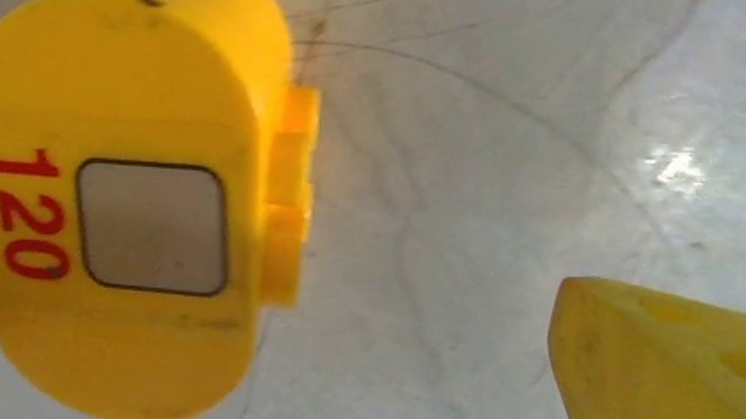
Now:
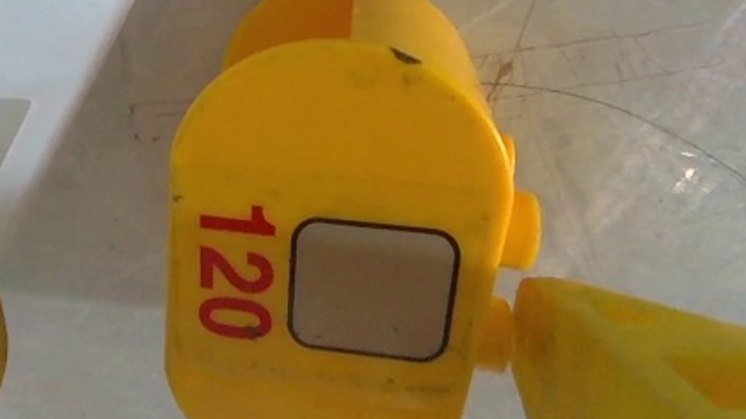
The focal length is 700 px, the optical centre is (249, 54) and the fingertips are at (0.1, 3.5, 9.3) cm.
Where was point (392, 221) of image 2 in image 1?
[160, 159]
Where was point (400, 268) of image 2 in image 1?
[172, 205]
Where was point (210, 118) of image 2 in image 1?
out of view
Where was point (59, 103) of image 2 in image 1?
out of view
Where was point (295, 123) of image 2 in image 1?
[60, 67]
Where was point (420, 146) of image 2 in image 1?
[169, 84]
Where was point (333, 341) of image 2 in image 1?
[126, 279]
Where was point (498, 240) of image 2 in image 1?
[257, 173]
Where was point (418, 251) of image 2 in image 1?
[187, 187]
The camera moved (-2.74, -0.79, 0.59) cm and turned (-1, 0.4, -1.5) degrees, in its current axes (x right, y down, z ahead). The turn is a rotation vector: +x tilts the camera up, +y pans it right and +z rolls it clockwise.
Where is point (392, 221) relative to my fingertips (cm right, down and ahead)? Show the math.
In image 1: (160, 159)
Lens distortion: small
Without the rotation = (160, 159) rotated by (1, -0.4, 1.5) degrees = (153, 144)
Parallax in x = 153 − 392 = -239 px
Pixels from centre = 153 − 249 = -96 px
Depth = (focal length × move right − pixels from centre × move ahead) ÷ parallax = (700 × (-2.74) − (-96) × 0.59) ÷ (-239) = (-1918 − (-56.64)) ÷ (-239) = -1861.36 ÷ (-239) = 7.8 cm
Right of the camera = (x − centre x) × depth ÷ focal length = (392 − 249) × 7.8 ÷ 700 = 1.6 cm
Down from the camera = (y − centre y) × depth ÷ focal length = (221 − 54) × 7.8 ÷ 700 = 1.9 cm
From the fingertips = (right, down, depth) − fingertips = (1.6, 1.9, 7.8) − (0.1, 3.5, 9.3) = (1.5, -1.6, -1.5) cm
Would the fingertips close on that exact spot? no
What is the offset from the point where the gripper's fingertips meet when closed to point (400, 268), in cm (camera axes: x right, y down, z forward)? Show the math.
In image 1: (172, 205)
Lens distortion: small
Without the rotation = (172, 205) rotated by (1, -0.4, 1.5) degrees = (164, 190)
Parallax in x = 164 − 400 = -236 px
Pixels from centre = 164 − 249 = -85 px
Depth = (focal length × move right − pixels from centre × move ahead) ÷ parallax = (700 × (-2.74) − (-85) × 0.59) ÷ (-236) = (-1918 − (-50.15)) ÷ (-236) = -1867.85 ÷ (-236) = 7.9 cm
Right of the camera = (x − centre x) × depth ÷ focal length = (400 − 249) × 7.9 ÷ 700 = 1.7 cm
Down from the camera = (y − centre y) × depth ÷ focal length = (268 − 54) × 7.9 ÷ 700 = 2.4 cm
From the fingertips = (right, down, depth) − fingertips = (1.7, 2.4, 7.9) − (0.1, 3.5, 9.3) = (1.6, -1.1, -1.4) cm
Would the fingertips close on that exact spot? maybe
